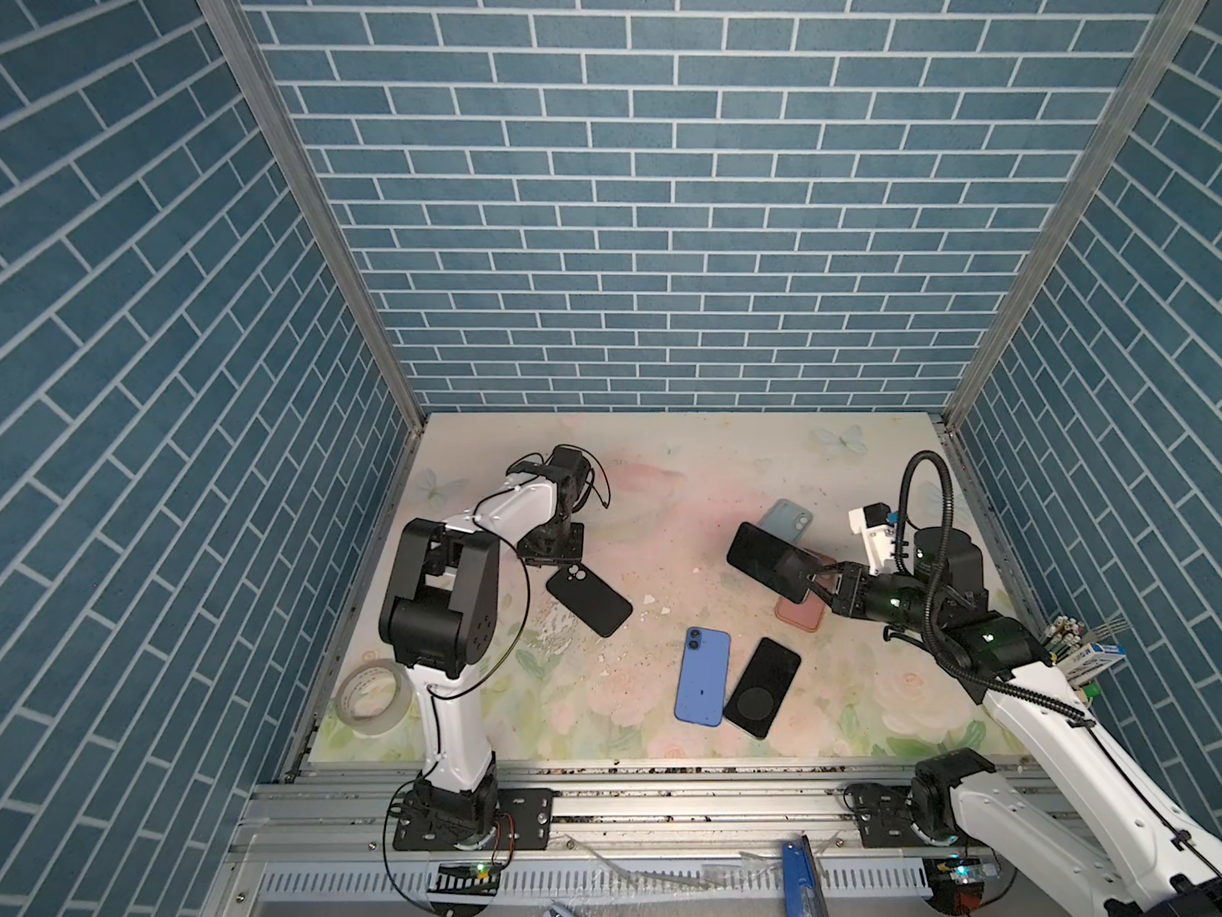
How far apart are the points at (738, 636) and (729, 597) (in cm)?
7.0
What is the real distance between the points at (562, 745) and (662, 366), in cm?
71.5
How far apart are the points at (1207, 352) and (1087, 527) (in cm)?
30.5
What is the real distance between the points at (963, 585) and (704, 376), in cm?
71.4
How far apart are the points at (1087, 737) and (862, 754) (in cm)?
38.9
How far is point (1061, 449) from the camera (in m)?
0.940
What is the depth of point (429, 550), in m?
0.536
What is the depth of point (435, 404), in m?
1.251
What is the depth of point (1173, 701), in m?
0.738
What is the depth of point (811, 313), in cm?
107.7
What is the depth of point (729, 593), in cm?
97.3
